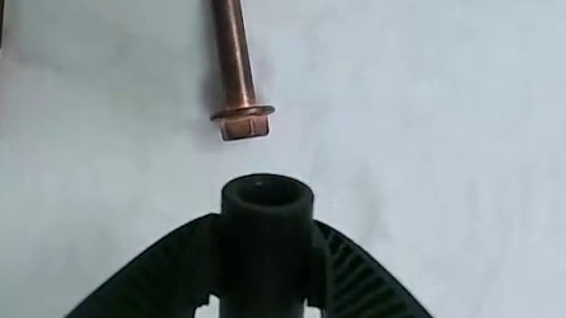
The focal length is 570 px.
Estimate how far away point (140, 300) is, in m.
0.104
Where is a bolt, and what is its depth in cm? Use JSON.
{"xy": [229, 26], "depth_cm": 18.1}
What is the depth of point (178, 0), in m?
0.188
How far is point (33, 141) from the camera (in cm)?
18.7
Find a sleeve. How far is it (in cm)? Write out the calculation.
Location: (266, 275)
Edge pixels: (220, 266), (313, 270)
Apparent size = √((313 - 220)² + (270 - 266)²) = 93 px
Real size ≈ 2.1 cm
Depth = focal length · real size / apparent size = 570 · 2.1 / 93 = 12.9 cm
